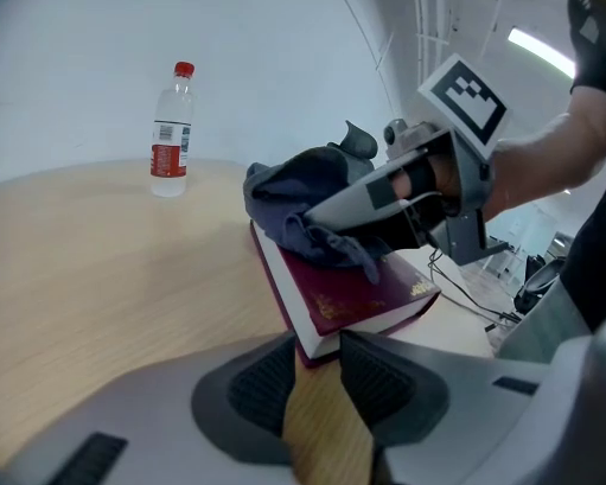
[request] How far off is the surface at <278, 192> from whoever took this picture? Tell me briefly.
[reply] Along the camera's viewing axis, the surface at <278, 192> is 5.0 inches out.
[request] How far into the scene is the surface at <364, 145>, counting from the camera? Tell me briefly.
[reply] The camera is separated from the surface at <364, 145> by 38.7 inches.
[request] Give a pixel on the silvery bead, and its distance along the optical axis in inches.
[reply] There isn't a silvery bead in this view.
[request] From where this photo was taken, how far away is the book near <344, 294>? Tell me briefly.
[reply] From where the picture was taken, the book near <344, 294> is about 4.6 inches away.
